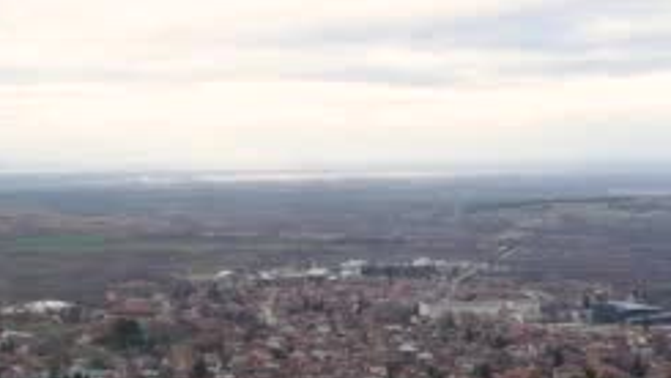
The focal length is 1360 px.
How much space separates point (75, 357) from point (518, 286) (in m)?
28.8

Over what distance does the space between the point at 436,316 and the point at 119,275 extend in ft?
77.9

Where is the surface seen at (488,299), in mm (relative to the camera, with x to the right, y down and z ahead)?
(6180, 4529, 56139)

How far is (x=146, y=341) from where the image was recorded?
42.3m

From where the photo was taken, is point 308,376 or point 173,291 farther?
point 173,291

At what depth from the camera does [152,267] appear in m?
74.3

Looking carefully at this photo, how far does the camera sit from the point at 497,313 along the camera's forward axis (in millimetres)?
50785

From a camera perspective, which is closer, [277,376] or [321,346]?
[277,376]

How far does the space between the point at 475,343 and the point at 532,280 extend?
75.8 ft

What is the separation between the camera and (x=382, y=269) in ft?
239

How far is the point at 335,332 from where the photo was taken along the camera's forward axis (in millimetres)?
45461

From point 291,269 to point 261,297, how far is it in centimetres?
1607

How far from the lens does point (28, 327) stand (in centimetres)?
4559

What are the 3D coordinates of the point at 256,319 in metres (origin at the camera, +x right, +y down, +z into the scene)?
(-2.88, 4.74, 49.47)

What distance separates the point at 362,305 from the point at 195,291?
868 centimetres

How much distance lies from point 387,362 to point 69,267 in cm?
3829

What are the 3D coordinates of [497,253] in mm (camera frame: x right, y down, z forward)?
(9324, 3789, 80654)

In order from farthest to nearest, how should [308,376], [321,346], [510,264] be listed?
[510,264]
[321,346]
[308,376]

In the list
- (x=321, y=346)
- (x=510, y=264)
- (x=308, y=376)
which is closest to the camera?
(x=308, y=376)

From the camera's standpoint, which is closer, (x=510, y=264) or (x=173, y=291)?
(x=173, y=291)

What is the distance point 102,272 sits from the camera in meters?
71.0

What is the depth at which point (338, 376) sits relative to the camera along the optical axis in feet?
111

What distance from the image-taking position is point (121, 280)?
66.2 metres
